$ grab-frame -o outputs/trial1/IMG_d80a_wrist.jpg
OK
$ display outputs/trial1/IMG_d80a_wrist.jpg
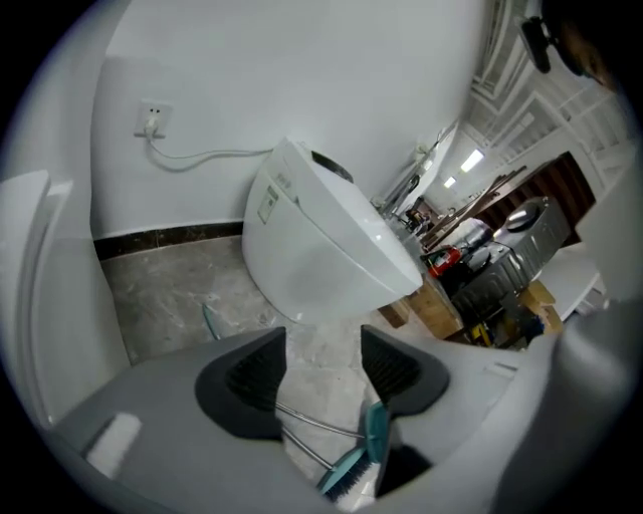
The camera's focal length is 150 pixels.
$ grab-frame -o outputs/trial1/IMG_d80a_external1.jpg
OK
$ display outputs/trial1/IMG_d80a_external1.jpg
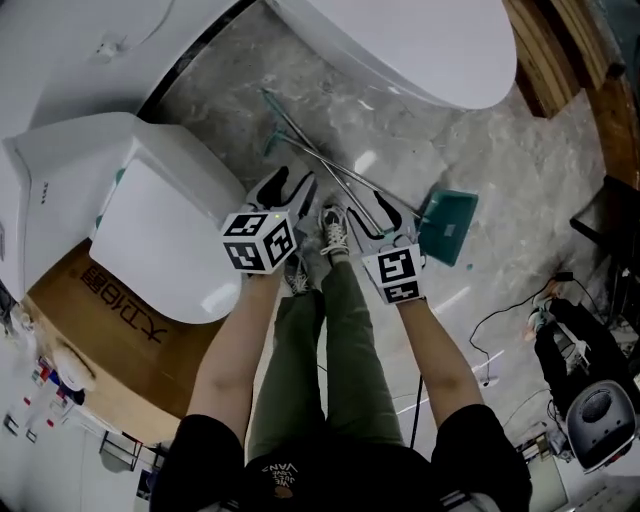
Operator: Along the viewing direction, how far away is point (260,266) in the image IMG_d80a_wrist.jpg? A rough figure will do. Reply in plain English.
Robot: Close to 51 centimeters.
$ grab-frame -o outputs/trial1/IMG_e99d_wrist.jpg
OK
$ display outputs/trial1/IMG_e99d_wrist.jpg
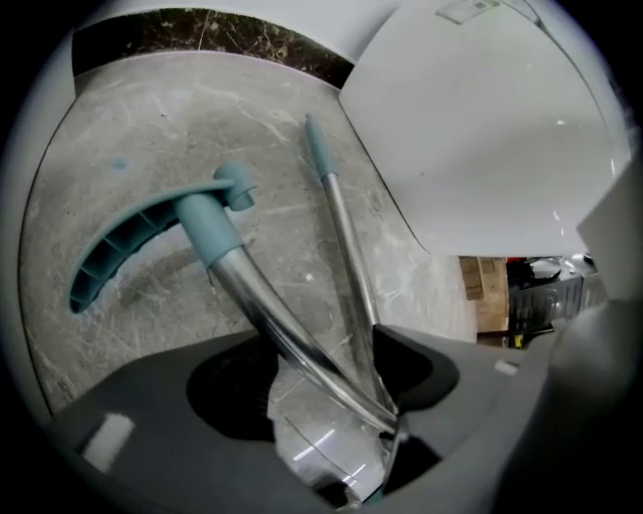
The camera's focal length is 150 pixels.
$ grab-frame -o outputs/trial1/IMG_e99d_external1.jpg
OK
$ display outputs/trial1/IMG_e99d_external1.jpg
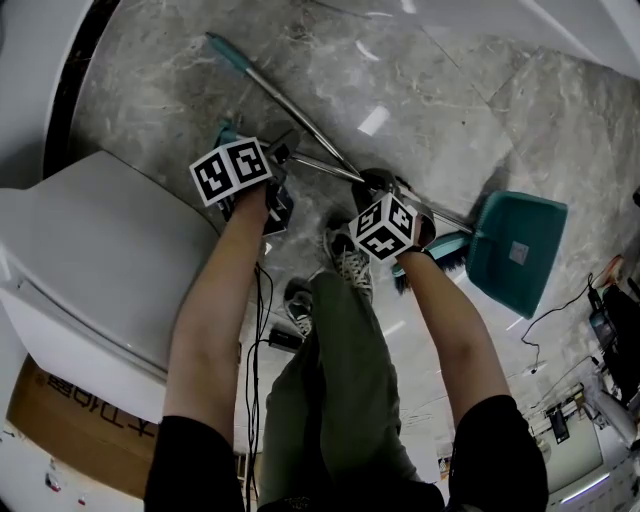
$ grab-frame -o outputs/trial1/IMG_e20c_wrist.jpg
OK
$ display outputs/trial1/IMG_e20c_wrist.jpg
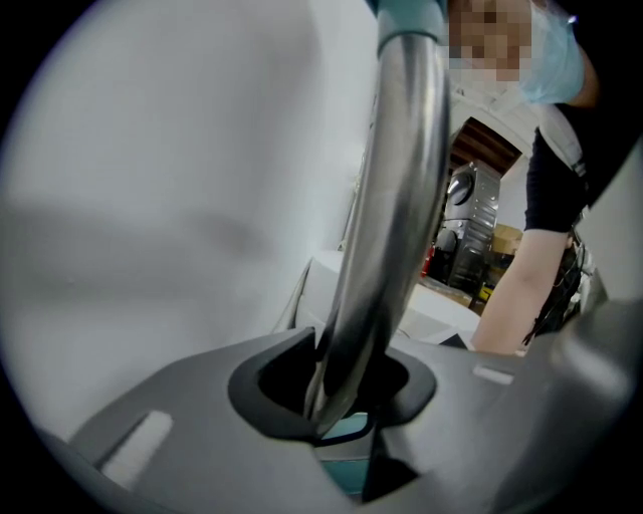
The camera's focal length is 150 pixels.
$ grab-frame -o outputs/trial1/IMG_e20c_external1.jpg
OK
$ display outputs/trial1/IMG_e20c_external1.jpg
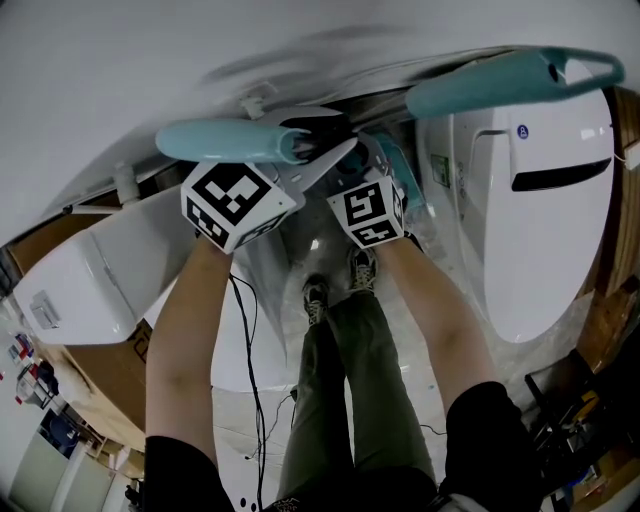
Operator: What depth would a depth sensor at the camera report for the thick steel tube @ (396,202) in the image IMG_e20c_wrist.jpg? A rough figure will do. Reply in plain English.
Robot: Somewhere near 5 centimeters.
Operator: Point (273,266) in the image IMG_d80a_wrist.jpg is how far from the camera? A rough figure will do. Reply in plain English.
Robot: 46 centimeters from the camera.
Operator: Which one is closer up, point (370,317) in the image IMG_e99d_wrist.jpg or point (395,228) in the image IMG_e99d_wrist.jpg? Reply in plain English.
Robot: That's point (370,317) in the image IMG_e99d_wrist.jpg.
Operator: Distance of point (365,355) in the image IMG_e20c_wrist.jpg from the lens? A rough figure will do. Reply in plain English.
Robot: Maybe 7 centimeters.
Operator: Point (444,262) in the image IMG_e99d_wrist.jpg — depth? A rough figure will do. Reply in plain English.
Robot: About 42 centimeters from the camera.
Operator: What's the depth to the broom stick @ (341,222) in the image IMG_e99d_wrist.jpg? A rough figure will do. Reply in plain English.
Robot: 12 centimeters, roughly.
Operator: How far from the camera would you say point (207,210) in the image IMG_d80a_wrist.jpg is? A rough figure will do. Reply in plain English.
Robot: About 48 centimeters.
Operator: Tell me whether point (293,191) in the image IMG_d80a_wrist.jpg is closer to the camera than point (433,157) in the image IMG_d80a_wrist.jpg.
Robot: yes
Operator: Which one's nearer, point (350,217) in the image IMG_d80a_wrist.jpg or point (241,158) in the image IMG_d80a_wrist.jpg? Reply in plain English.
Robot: Point (350,217) in the image IMG_d80a_wrist.jpg is closer.
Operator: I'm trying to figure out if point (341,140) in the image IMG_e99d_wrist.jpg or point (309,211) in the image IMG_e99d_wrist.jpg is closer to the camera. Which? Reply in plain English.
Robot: Point (309,211) in the image IMG_e99d_wrist.jpg, it seems.
